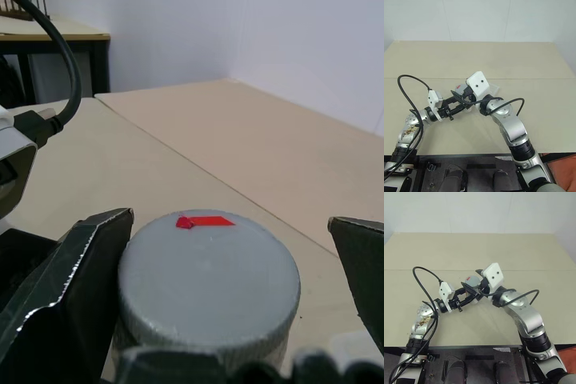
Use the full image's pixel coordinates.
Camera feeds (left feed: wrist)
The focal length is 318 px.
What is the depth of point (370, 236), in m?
0.079
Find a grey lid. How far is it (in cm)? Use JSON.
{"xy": [207, 276], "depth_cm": 7.3}
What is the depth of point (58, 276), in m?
0.060
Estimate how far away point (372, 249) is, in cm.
7.9
